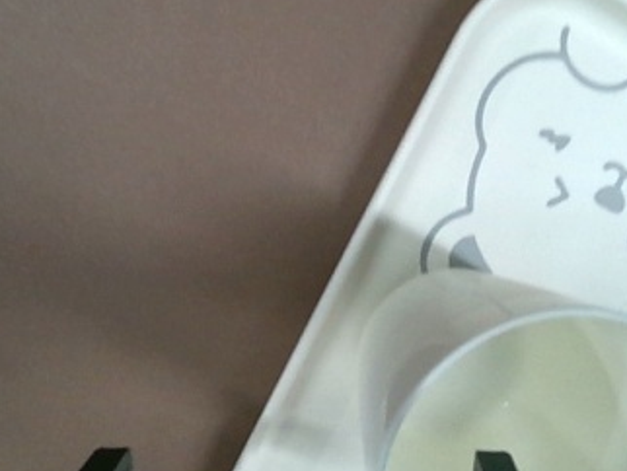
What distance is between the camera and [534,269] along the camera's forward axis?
22.3 centimetres

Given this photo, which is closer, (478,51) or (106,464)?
(106,464)

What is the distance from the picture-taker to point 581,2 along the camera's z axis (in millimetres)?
208

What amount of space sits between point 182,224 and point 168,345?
0.116 ft

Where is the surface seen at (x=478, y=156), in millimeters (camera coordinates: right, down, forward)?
(47, -23, 213)

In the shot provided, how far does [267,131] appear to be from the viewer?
0.696 ft

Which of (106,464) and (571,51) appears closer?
(106,464)

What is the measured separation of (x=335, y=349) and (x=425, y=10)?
0.327 ft

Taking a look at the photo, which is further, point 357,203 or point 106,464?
point 357,203

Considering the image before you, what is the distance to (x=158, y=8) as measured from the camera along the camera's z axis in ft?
0.67

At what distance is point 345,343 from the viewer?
0.22 metres

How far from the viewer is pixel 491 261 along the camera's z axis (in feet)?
0.72

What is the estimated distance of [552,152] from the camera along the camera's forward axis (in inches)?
8.54

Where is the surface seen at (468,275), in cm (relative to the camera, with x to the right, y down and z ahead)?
(4.4, 1.1, 21.1)

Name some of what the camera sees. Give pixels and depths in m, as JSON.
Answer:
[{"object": "cup", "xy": [577, 427], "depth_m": 0.204}]

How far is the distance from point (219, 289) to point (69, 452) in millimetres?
65

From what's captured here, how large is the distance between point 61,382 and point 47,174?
59mm

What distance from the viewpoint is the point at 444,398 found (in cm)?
21.9
